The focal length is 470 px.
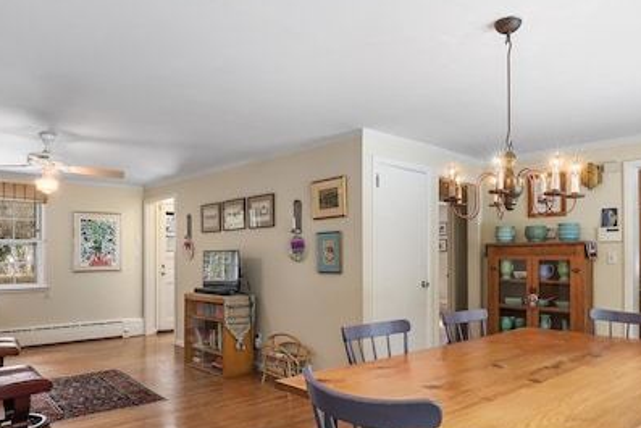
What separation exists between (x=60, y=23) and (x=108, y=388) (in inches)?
128

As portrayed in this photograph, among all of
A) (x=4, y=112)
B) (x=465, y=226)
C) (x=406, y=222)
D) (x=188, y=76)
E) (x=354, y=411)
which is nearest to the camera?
(x=354, y=411)

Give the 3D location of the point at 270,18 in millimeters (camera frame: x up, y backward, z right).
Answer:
(896, -2249, -237)

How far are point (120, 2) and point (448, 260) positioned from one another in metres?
4.79

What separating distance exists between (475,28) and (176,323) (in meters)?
5.60

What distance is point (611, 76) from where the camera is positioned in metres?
3.03

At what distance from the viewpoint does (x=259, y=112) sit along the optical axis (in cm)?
365

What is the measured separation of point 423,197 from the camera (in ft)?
15.8

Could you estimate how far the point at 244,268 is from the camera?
17.6 feet

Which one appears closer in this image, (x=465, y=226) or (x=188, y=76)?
(x=188, y=76)

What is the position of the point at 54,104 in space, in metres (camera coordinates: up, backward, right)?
(0.78, -3.37, -1.92)

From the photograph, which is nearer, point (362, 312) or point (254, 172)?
point (362, 312)

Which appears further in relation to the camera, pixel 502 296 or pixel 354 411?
pixel 502 296

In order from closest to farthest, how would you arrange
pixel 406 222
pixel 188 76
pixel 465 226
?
1. pixel 188 76
2. pixel 406 222
3. pixel 465 226

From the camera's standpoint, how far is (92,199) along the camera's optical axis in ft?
22.1

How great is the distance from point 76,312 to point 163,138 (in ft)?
11.7

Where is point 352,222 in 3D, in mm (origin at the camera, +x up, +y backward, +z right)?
(-85, -4210, 279)

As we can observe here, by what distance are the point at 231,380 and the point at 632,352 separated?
11.2 ft

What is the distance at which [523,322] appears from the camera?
16.1 ft

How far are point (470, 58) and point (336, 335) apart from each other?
2.62m

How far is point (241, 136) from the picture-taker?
14.3 ft

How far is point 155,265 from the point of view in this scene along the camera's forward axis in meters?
7.21

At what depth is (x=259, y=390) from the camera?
424 centimetres
